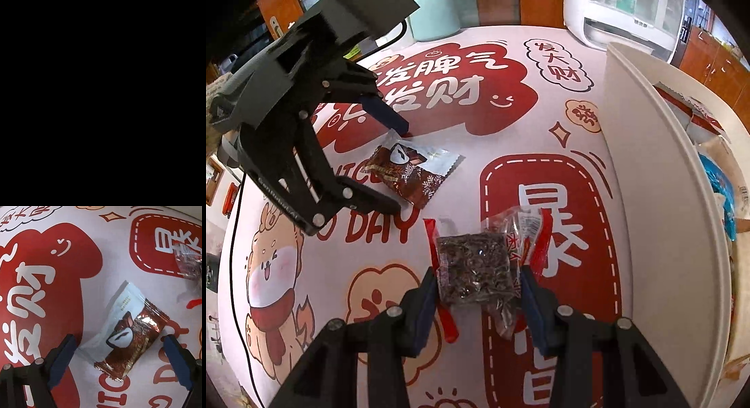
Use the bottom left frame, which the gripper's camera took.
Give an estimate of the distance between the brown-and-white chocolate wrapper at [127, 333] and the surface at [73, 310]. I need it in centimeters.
5.8 cm
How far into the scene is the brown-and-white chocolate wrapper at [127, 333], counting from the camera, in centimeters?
11.3 cm
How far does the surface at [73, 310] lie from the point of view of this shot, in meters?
0.126 m
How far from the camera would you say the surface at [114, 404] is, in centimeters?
11.0 cm
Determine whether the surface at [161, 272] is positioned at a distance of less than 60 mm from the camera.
no
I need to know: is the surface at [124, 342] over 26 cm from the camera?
no
